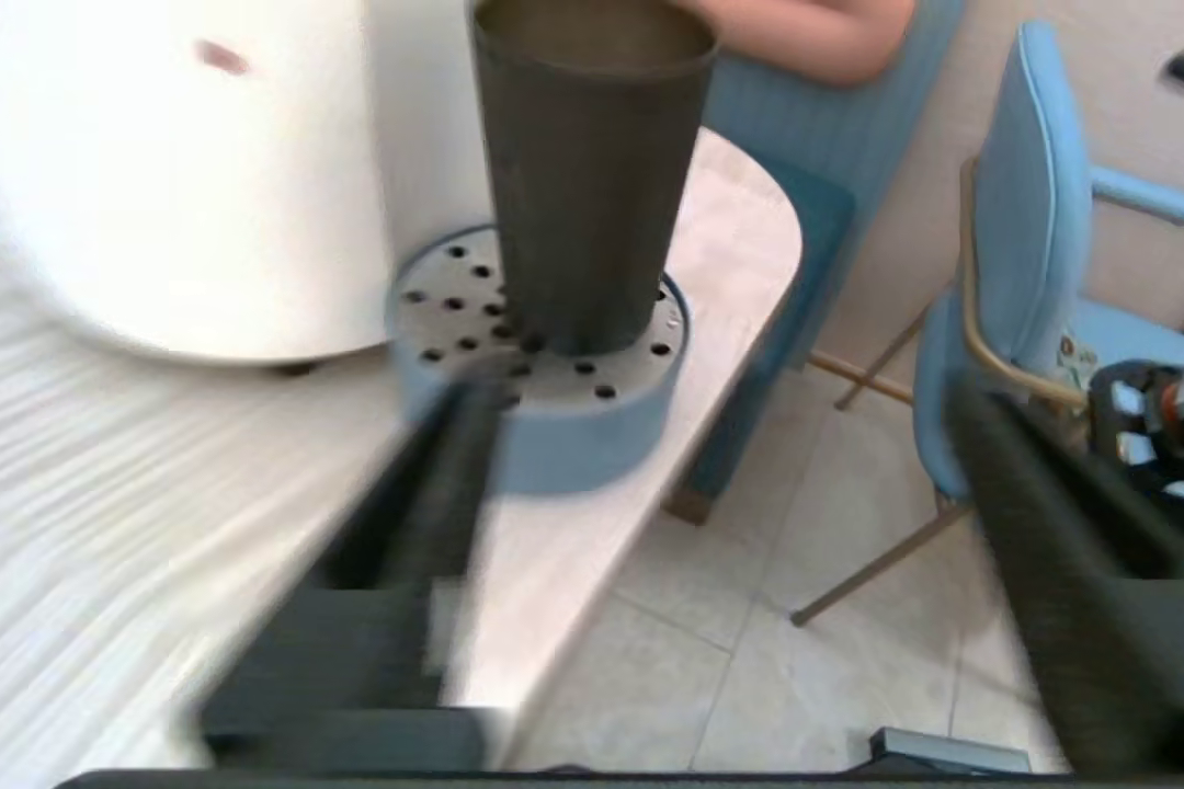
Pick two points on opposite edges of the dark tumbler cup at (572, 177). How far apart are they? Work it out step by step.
Actual size ~ 6.4 cm
Opposite edges: (491, 177), (685, 177)
Size in the image = 685 - 491 = 194 px
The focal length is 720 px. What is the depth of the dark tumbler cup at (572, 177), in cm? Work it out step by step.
Distance from the camera = focal length * actual size / size in the image = 720 * 6.4 / 194 = 23.8 cm
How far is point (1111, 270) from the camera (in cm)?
114.5
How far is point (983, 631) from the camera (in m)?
1.176
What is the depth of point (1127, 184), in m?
1.033
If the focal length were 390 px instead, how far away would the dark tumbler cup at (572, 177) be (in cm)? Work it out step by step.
Distance from the camera = focal length * actual size / size in the image = 390 * 6.4 / 194 = 12.9 cm
